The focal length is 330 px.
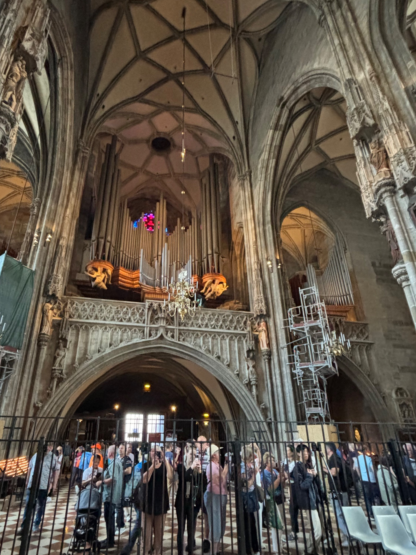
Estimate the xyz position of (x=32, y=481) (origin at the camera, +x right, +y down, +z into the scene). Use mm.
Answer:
(-1947, 2267, 3290)

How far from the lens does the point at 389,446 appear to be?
446cm

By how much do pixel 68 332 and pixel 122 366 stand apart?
15.0 ft

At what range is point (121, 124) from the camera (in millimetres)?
16484

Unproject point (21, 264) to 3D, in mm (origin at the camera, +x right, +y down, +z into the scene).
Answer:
(-4795, -299, 8182)

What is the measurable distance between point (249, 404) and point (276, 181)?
354 inches

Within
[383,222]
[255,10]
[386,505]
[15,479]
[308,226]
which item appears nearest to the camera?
[386,505]

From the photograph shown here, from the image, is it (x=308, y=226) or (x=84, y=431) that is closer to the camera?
(x=84, y=431)

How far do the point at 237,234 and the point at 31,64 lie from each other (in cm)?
1088

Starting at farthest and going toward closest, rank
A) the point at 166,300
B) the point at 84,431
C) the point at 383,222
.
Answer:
the point at 84,431, the point at 166,300, the point at 383,222

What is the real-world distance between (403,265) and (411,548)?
15.2ft

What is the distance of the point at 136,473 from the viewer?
186 inches

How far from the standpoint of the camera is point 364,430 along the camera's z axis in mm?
7232

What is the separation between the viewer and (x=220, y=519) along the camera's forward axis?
3760 mm

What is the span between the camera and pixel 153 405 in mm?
18795

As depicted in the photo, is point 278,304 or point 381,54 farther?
point 278,304

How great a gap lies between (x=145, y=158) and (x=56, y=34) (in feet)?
25.9

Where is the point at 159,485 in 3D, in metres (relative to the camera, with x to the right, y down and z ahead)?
(-0.57, 2.46, 3.61)

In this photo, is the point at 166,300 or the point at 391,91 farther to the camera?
the point at 166,300

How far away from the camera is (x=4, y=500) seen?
5677 mm

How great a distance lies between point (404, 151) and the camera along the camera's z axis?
6.85m

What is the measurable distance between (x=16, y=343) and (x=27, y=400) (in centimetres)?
178

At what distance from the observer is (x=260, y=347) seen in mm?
11238
